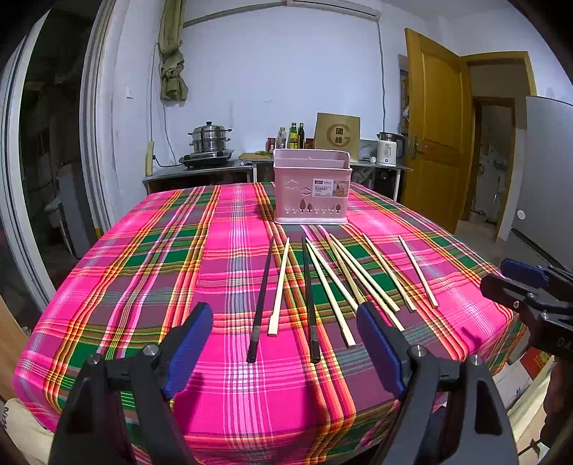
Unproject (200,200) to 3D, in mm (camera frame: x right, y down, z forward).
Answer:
(-239, -93, 583)

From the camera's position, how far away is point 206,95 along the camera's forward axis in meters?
1.439

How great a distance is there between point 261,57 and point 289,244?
1757 mm

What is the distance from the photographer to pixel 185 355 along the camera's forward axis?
73 millimetres

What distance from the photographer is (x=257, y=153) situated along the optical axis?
56.12 inches

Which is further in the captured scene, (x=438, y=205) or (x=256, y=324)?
(x=438, y=205)

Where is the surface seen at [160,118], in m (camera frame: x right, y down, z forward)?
(-0.915, -0.851, 1.277)

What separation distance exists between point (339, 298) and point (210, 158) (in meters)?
1.263

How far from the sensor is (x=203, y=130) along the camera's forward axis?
4.200 ft

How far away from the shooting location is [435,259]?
308mm

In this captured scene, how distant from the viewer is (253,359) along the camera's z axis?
6.34 inches

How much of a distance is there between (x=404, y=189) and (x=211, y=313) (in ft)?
5.665

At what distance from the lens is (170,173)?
1.223 m

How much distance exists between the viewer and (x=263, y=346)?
17.5 cm

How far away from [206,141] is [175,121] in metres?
0.513

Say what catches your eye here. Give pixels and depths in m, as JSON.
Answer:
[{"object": "pink utensil basket", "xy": [310, 186], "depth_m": 0.398}, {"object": "plaid tablecloth", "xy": [221, 272], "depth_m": 0.277}, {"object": "steel steamer pot", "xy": [209, 140], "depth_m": 1.314}]

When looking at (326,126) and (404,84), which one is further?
(404,84)

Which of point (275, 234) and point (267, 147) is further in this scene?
point (267, 147)
